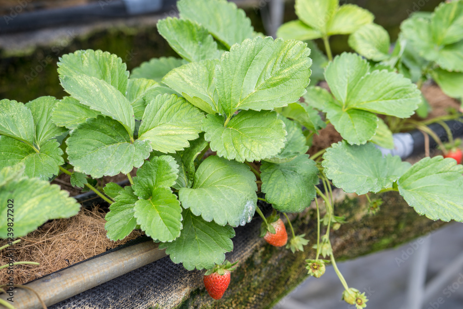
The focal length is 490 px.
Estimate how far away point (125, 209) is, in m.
0.433
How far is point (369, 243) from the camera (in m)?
0.688
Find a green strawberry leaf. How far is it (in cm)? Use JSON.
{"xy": [362, 97], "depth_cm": 53.0}
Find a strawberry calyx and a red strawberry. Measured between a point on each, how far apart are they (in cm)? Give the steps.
Strawberry calyx: at (222, 268), depth ≈ 44.4 cm
Red strawberry: at (218, 279), depth ≈ 44.7 cm
Difference in the image plane ≈ 1.1 cm
Depth difference = 44.7 - 44.4 = 0.3 cm
Total distance = sqrt(difference in the image plane^2 + depth difference^2) = sqrt(1.1^2 + 0.3^2) = 1.1 cm
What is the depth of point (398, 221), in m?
0.695
